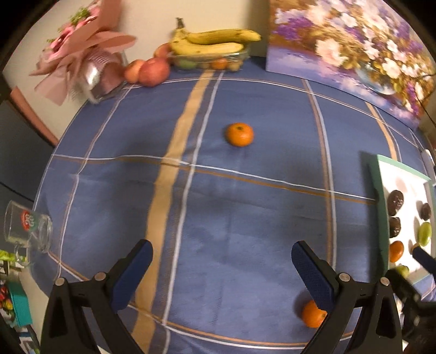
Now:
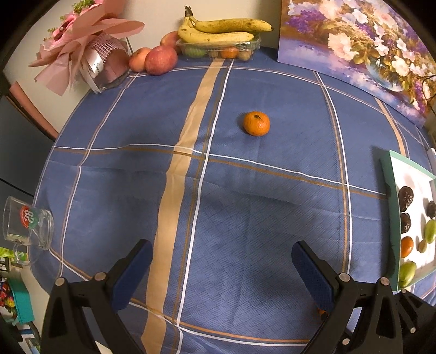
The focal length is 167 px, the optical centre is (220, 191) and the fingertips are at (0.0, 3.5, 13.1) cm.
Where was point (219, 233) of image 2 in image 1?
[203, 239]
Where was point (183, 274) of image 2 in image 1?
[170, 276]
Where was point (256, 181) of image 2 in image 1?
[238, 190]
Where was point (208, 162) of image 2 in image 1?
[193, 173]
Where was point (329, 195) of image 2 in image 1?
[312, 202]
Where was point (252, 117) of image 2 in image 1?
[235, 129]
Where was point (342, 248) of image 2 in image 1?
[326, 254]
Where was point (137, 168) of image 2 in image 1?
[129, 178]
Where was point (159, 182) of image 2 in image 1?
[148, 191]
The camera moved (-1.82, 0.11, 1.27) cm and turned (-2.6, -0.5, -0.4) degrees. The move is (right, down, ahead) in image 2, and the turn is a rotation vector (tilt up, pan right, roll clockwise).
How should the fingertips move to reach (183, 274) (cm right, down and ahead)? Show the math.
Same point in image 1: (170, 276)
Lens distortion: too large to triangulate
Depth ≈ 16.5 cm
Right of the camera ≈ -4.1 cm
Down from the camera ≈ 9.1 cm
From the fingertips = (right, down, depth) − fingertips = (-4.1, 9.1, 16.5) − (0.0, 3.5, 13.1) = (-4.1, 5.6, 3.4) cm
Would closing now pinch that exact spot? no
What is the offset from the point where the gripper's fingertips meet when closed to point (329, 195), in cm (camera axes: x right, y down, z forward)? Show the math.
Same point in image 1: (312, 202)
Lens distortion: too large to triangulate
Depth ≈ 18.2 cm
Right of the camera ≈ 14.0 cm
Down from the camera ≈ 0.5 cm
From the fingertips = (right, down, depth) − fingertips = (14.0, 0.5, 18.2) − (0.0, 3.5, 13.1) = (14.0, -3.0, 5.1) cm
Would closing now pinch that exact spot? no
